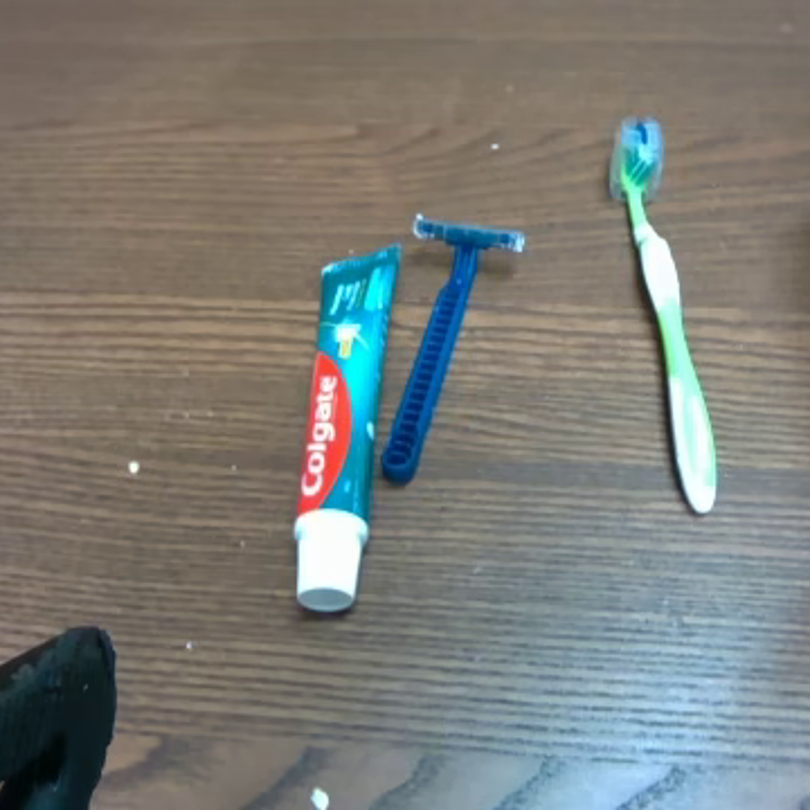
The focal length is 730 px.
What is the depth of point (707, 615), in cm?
20.7
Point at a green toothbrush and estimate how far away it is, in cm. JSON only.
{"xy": [635, 178], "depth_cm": 31.0}
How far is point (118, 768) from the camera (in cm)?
18.4
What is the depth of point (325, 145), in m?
0.344
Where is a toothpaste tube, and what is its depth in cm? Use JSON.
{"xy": [358, 280], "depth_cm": 26.8}
